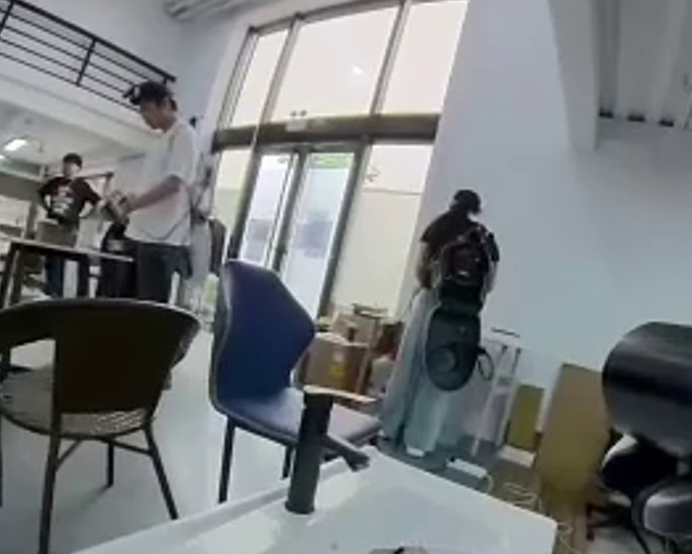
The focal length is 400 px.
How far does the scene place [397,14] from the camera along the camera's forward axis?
13.925 ft

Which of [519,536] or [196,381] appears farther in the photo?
[196,381]

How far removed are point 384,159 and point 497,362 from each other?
8.071 feet

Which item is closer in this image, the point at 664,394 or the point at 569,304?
the point at 664,394

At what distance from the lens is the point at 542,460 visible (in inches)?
98.42

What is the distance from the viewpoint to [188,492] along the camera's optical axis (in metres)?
1.302

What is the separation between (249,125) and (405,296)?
3.301 metres

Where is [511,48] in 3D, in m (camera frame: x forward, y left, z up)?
(3.177, -1.390, 2.059)

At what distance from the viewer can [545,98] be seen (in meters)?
2.970

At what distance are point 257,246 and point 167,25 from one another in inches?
156.11

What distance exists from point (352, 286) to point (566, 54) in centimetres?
272.3

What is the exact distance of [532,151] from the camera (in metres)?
2.978

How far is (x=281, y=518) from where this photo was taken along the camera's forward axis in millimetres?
473

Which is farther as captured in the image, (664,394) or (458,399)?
(458,399)

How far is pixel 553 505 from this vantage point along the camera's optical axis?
2061 mm

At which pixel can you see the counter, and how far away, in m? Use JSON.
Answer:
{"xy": [254, 550], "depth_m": 0.393}

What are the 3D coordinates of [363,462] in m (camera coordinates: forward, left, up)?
(0.450, -0.018, -0.226)

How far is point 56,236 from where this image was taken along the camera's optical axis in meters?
1.964
